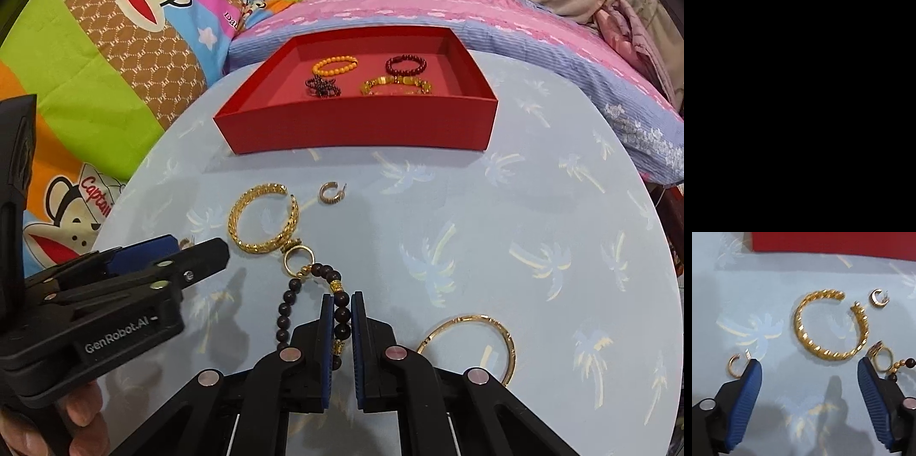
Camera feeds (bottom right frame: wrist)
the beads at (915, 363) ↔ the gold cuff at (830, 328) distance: 75mm
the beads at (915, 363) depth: 157mm
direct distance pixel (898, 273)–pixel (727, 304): 172mm
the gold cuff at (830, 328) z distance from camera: 172mm
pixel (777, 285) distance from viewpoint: 179mm
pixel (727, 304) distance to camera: 166mm
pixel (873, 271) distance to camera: 201mm
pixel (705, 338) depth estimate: 153mm
